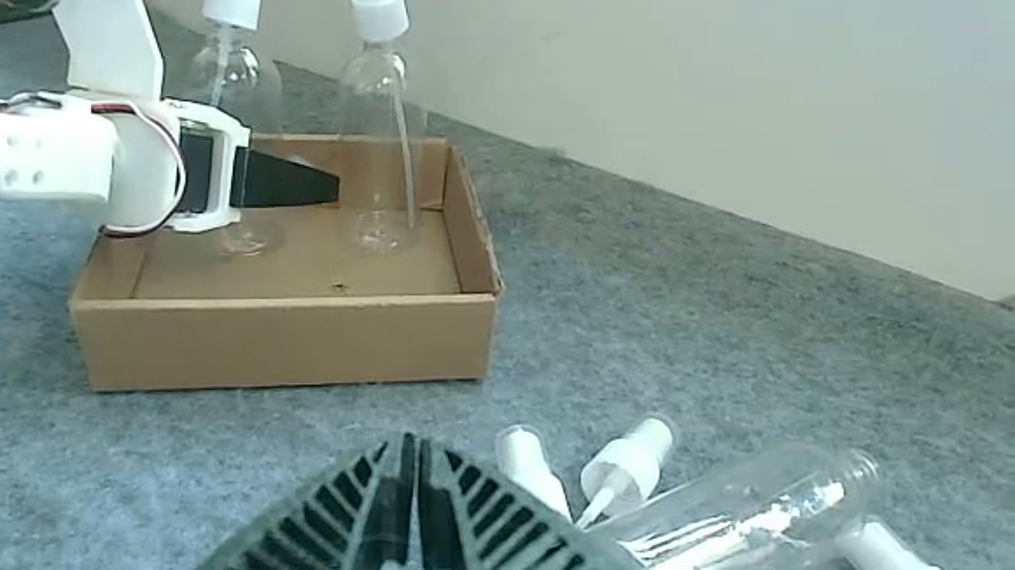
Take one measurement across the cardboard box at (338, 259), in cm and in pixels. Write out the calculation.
Actual span ≈ 16.0 cm
Edges: (85, 269), (494, 253)
Span in pixels = sqrt((494 - 85)^2 + (269 - 253)^2) = 409 px
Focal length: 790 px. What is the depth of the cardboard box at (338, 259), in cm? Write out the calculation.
Distance from the camera = focal length * actual span / span in pixels = 790 * 16.0 / 409 = 30.9 cm
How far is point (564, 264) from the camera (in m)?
0.408
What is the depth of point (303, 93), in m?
0.573
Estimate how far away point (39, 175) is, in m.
0.239
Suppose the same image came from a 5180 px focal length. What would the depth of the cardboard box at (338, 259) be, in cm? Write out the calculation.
Distance from the camera = focal length * actual span / span in pixels = 5180 * 16.0 / 409 = 202.6 cm
